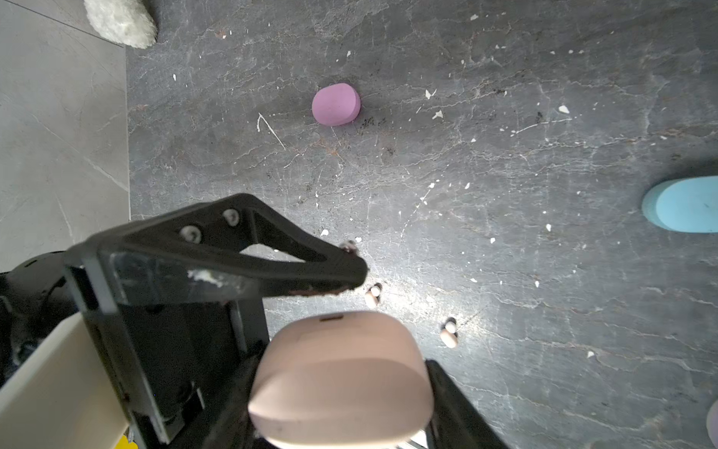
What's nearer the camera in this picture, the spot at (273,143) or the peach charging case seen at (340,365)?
The peach charging case seen at (340,365).
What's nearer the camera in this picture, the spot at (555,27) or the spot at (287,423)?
The spot at (287,423).
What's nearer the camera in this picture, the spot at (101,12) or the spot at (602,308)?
The spot at (602,308).
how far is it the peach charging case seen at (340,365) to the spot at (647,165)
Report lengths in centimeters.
31.9cm.
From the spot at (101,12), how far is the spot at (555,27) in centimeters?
65.5cm.
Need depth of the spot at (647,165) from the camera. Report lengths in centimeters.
24.4cm.
